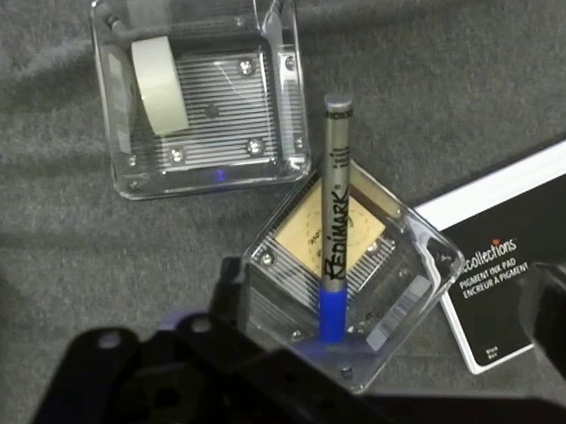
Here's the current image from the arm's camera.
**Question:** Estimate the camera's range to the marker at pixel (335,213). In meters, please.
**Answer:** 0.279 m

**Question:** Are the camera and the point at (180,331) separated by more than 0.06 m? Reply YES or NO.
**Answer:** YES

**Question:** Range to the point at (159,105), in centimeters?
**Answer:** 28.8 cm

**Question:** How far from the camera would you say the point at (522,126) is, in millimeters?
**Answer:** 355 mm

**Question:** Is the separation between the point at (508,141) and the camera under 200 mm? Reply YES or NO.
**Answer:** NO

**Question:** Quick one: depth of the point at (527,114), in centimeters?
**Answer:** 35.5 cm

